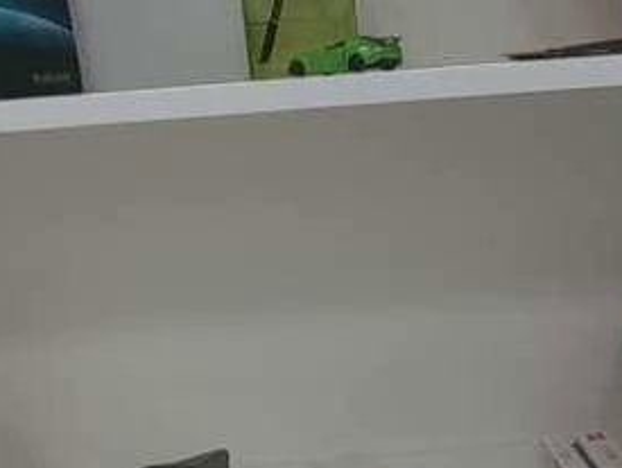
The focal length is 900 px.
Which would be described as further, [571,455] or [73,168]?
[73,168]

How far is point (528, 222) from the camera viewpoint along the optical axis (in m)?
0.767

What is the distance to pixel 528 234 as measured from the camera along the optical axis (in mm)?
768

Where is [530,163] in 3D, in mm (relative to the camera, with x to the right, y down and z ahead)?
(189, -60, 758)

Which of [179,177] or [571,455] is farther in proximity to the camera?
[179,177]

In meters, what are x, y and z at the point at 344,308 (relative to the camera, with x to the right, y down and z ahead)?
(0.031, 0.066, 0.788)

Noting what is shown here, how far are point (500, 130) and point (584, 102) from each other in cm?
13.4

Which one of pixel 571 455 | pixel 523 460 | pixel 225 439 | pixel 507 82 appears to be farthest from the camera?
pixel 225 439

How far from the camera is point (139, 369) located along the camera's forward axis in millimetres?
808

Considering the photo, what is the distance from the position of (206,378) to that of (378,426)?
161mm

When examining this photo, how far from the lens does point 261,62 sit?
0.723 m

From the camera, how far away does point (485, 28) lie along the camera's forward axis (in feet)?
2.435

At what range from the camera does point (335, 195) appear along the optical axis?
2.531ft

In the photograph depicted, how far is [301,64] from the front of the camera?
596 mm

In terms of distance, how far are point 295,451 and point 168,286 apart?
0.620ft

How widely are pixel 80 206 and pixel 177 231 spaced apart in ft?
0.279

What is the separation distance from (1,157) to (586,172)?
50.0 centimetres

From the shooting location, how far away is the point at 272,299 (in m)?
0.790

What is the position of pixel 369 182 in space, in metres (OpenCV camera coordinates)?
(0.051, -0.044, 0.768)

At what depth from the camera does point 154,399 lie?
81.1 cm

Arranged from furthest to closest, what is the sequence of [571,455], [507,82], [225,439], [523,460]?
[225,439] → [523,460] → [571,455] → [507,82]

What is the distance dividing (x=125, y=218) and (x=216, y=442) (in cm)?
21.8
